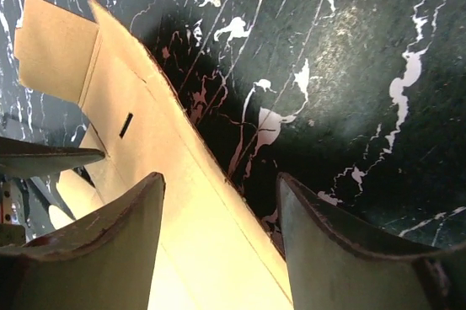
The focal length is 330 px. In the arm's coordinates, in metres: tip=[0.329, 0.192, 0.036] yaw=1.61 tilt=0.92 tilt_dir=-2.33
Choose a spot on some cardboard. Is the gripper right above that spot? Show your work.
Cardboard: pixel (220, 281)
Spot straight below the gripper: (256, 166)
Gap right in the image ≈ -0.026 m
Gap up in the image ≈ -0.084 m
Image right, in the arm's axes = (cos(yaw), sin(yaw)) = (cos(1.61), sin(1.61)) = (-0.039, 0.999)
Image up, in the arm's axes = (-sin(yaw), cos(yaw)) = (-0.999, -0.039)
Move = gap right × image right + gap up × image up = -0.026 × (-0.039, 0.999) + (-0.084) × (-0.999, -0.039) = (0.085, -0.023) m
Target = tip + move = (0.329, 0.192) + (0.085, -0.023) = (0.414, 0.169) m
Distance to move = √(0.085² + (-0.023)²) = 0.088 m
Lined up (within 0.02 m)? 0.088 ≥ 0.02, so no
